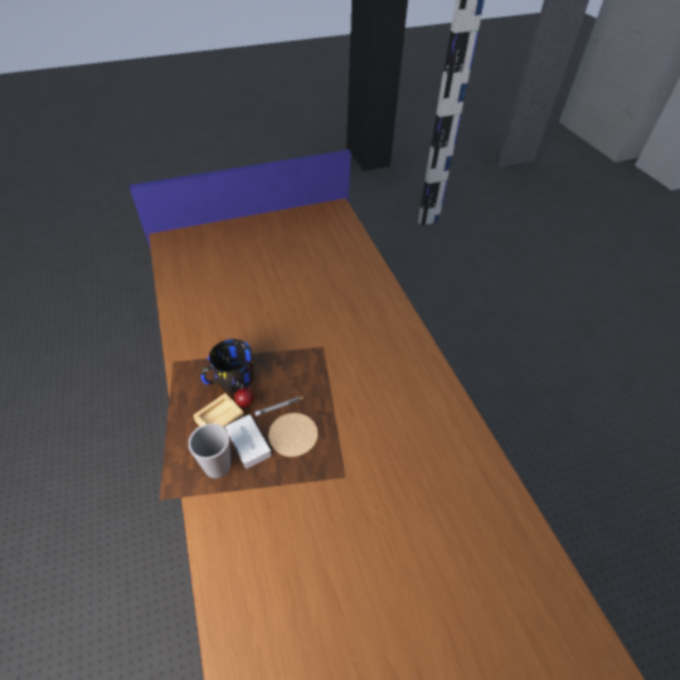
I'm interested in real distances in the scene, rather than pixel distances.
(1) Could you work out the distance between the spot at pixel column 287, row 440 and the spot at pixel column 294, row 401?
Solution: 10 cm
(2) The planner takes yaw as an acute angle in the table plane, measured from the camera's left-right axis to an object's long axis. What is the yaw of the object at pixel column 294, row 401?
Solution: 24 deg
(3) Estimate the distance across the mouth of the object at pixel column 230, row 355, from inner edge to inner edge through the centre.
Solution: 10 cm
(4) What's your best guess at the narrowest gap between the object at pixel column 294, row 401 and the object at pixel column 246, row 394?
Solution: 2 cm
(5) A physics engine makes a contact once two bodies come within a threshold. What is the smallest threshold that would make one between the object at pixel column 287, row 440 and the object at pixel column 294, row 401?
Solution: 2 cm
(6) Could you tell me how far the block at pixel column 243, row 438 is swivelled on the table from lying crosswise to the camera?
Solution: 59 deg
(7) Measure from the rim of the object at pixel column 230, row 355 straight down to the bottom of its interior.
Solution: 9 cm
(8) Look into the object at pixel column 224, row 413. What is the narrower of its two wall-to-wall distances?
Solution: 5 cm
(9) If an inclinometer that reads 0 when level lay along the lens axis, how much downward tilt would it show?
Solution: 49 deg
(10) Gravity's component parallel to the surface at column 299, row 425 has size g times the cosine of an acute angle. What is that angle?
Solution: 90 deg
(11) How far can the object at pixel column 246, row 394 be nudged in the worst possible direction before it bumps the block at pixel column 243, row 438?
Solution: 3 cm
